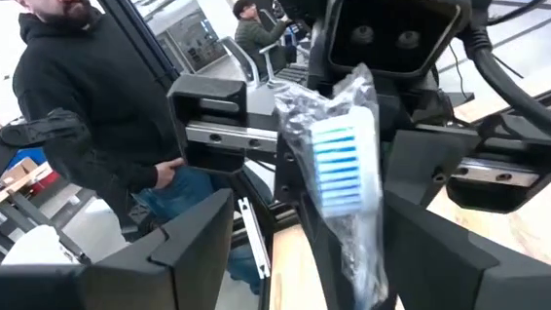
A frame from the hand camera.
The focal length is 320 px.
Comparing the dark hoodie seen at (98, 98) with point (325, 140), the nearer to the camera is point (325, 140).
The camera sees point (157, 149) at a depth of 106.9cm.
Seen from the camera, point (108, 236) lies further off than point (221, 167) by about 295.6cm.
